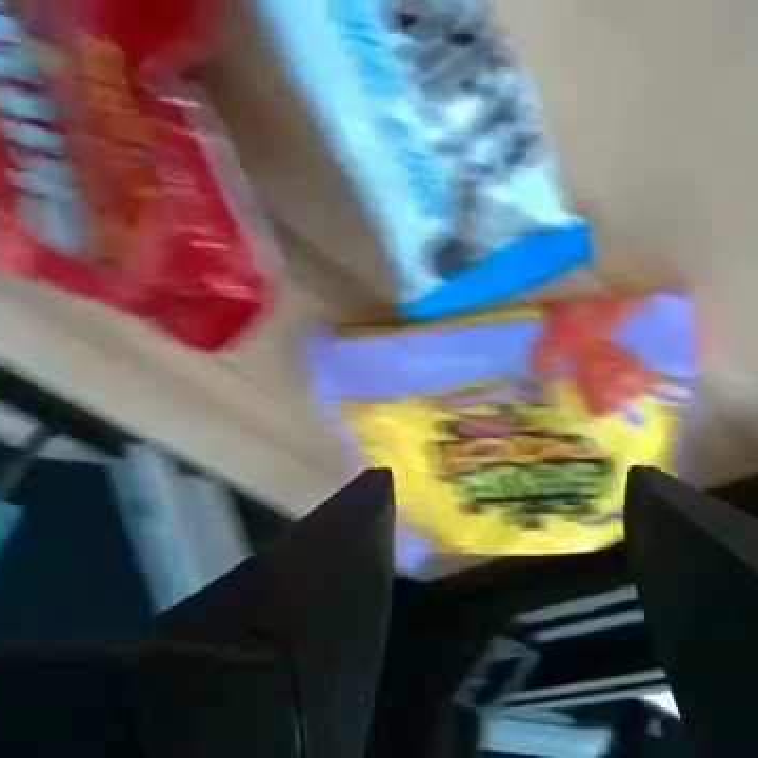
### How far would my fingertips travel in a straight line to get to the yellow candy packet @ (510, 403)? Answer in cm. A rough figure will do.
3 cm in a straight line.

